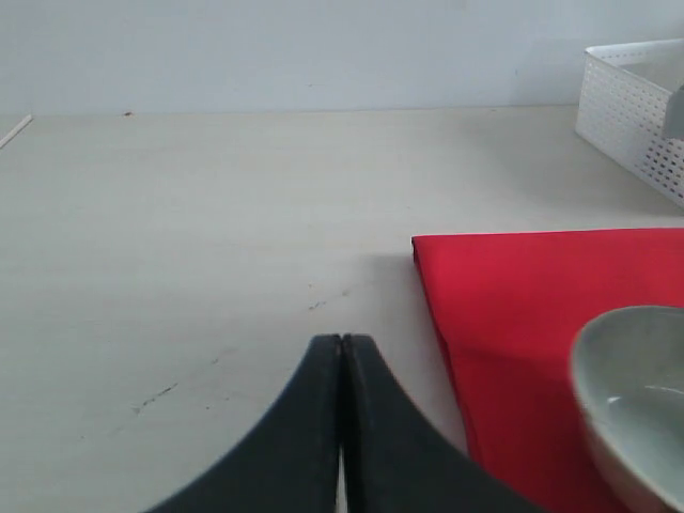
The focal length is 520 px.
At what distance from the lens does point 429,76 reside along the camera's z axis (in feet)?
2.097

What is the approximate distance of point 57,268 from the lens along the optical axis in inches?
16.44

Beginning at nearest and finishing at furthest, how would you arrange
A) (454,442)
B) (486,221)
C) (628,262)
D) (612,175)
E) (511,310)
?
1. (454,442)
2. (511,310)
3. (628,262)
4. (486,221)
5. (612,175)

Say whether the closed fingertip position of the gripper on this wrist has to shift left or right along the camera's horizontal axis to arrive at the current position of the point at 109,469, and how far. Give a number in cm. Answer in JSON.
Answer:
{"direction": "left", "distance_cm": 12.3}

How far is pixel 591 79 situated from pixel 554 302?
1.020 feet

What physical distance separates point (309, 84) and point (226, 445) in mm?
464

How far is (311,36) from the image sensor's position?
611mm

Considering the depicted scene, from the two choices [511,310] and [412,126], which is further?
[412,126]

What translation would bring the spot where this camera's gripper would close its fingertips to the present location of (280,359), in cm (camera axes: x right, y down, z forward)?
(-4.0, 4.9, 21.7)

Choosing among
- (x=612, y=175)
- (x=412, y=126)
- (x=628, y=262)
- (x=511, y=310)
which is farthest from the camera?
(x=412, y=126)

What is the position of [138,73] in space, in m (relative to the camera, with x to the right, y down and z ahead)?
(-0.241, -0.191, 0.635)

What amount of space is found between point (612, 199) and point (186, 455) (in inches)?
16.25

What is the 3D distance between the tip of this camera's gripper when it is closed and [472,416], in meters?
0.187

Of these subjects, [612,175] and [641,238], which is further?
[612,175]

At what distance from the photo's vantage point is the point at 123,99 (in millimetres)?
655

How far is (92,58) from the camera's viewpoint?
62.4 cm

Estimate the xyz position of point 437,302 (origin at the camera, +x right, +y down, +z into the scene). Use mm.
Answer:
(65, 47, 352)

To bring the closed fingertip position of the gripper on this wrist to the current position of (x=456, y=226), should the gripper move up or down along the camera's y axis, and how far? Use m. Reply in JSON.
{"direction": "up", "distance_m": 0.038}

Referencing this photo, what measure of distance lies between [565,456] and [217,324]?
0.740ft

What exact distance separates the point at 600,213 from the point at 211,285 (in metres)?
0.337

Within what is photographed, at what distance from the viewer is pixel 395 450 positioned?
0.073 metres

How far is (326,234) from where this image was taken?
17.59 inches

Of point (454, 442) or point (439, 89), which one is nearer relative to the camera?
point (454, 442)

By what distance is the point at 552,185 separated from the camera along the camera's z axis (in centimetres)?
50.3

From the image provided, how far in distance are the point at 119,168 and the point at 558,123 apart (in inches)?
19.34

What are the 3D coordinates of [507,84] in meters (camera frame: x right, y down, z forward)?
(0.204, -0.181, 0.647)

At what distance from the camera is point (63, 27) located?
60.3 cm
